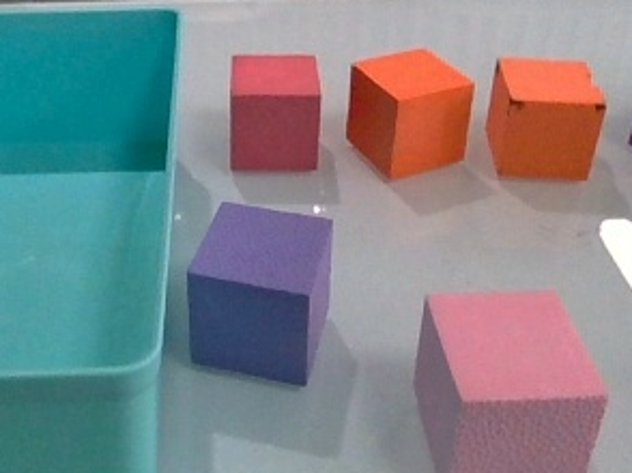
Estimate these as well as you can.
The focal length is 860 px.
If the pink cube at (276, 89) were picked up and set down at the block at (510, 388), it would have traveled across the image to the right.
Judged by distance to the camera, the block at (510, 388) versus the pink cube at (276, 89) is closer.
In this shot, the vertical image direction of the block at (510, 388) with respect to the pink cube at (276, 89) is down.
